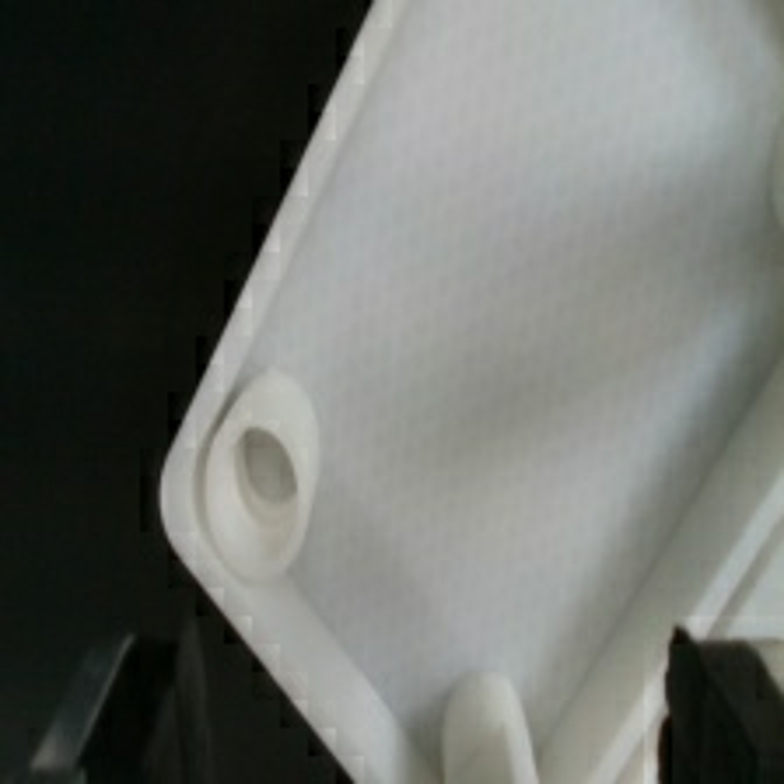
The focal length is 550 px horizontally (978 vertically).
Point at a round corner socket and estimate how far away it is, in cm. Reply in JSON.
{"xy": [264, 460], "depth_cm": 19.8}
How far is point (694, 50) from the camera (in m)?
0.18
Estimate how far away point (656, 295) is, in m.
0.19
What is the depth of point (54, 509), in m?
0.20
